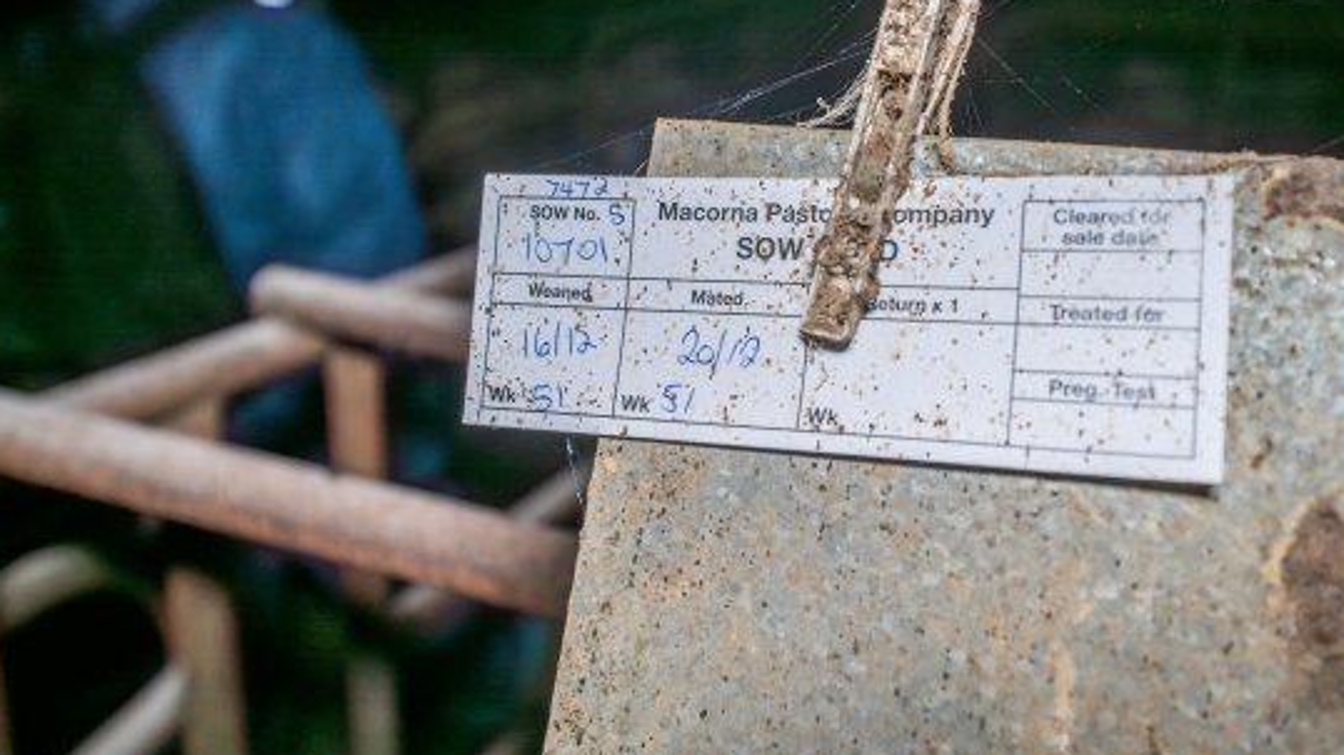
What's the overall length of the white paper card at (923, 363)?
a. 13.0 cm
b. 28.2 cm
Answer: a. 13.0 cm
